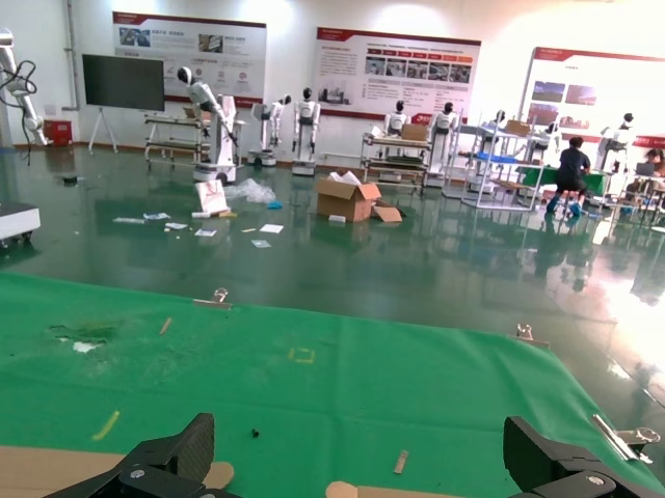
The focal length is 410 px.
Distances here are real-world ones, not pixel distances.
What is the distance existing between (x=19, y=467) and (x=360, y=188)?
382.9 centimetres

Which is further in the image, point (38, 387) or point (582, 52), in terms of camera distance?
point (582, 52)

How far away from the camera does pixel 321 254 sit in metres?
3.567

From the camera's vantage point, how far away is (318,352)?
64.8cm

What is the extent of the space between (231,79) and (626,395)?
6.756 m

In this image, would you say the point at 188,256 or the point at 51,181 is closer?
the point at 188,256

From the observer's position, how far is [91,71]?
6853 mm

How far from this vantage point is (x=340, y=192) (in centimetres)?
419.4

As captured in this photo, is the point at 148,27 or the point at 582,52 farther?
the point at 148,27

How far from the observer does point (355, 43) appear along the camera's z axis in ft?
20.340

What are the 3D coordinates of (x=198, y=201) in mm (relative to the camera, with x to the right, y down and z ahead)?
(-1554, -573, 4657)

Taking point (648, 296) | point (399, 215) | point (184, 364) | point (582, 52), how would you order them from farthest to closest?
point (582, 52), point (399, 215), point (648, 296), point (184, 364)

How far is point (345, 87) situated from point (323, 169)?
133.8cm

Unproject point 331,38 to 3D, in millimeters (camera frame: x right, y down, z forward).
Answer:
(-43, -3294, 6252)

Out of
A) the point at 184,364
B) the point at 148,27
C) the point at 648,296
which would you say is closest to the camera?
the point at 184,364

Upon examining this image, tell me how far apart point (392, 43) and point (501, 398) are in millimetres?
6499

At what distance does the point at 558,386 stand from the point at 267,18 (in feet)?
23.214

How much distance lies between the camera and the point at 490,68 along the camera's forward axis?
5.939 meters

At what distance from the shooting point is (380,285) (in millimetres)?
3121

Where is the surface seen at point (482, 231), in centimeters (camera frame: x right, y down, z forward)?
(175.8, -23.7, 483.3)

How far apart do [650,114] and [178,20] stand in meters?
7.192

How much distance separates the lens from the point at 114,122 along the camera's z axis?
708.4 cm

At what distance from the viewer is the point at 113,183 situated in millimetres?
5118
